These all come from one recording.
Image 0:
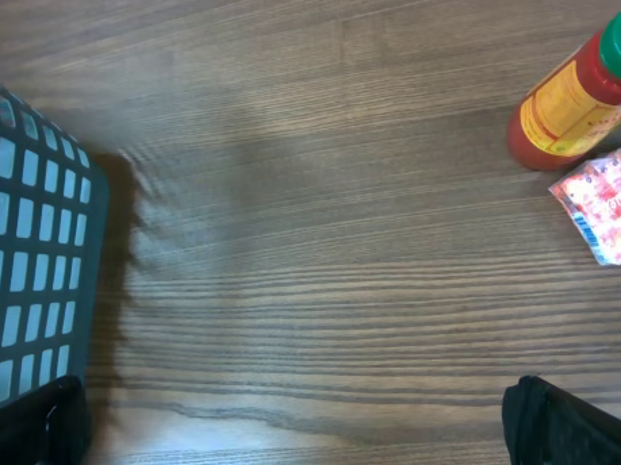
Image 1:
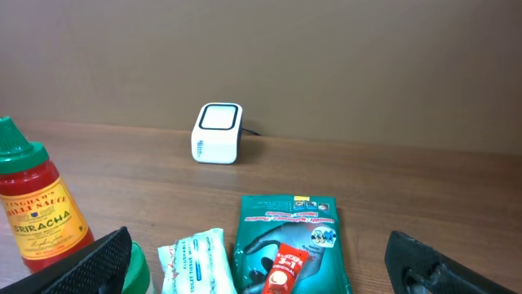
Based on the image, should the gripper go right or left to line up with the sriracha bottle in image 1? left
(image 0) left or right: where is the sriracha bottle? right
